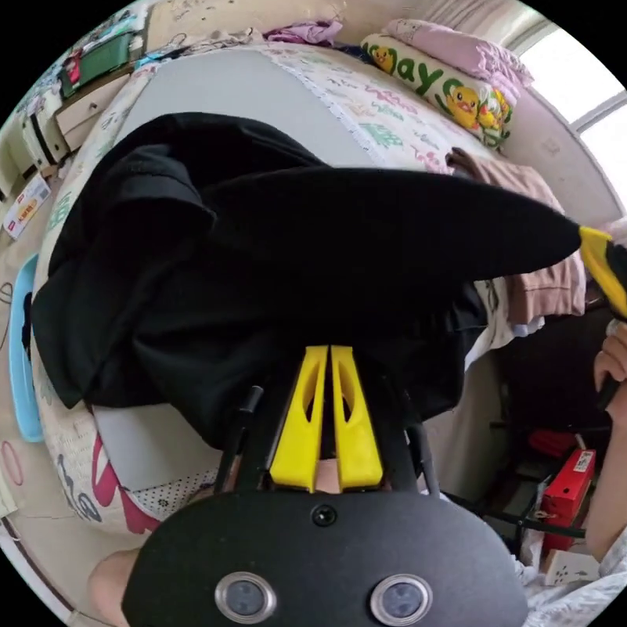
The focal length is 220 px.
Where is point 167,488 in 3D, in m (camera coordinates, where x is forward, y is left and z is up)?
(0.122, 0.127, -0.140)

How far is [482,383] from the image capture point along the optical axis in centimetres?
86.2

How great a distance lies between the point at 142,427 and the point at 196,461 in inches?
2.13

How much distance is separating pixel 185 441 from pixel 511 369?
4.290ft

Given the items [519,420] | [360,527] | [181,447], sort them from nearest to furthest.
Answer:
[360,527] < [181,447] < [519,420]

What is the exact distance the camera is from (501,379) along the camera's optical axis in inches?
34.66

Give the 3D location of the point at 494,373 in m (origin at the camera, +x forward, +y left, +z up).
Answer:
(0.896, -0.970, -0.294)

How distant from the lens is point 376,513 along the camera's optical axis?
1.48 inches

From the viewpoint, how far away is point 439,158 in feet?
1.375

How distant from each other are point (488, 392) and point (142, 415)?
1.303 meters

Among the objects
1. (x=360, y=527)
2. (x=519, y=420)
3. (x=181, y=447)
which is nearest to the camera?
(x=360, y=527)

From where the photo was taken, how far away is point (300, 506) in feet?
0.135

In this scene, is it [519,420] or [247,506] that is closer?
[247,506]

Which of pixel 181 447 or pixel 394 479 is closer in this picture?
pixel 394 479

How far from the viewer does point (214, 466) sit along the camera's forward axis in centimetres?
14.1

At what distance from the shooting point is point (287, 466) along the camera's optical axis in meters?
0.058

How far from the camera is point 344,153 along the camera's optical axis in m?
0.305

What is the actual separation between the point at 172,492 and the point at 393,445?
190 millimetres

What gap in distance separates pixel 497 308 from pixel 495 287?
37 millimetres

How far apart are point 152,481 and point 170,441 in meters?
0.043

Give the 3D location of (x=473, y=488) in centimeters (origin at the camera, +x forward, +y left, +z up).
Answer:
(68.5, -81.8, -87.0)

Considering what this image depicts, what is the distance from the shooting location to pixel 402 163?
1.180 ft

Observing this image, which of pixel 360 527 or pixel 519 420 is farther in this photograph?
pixel 519 420
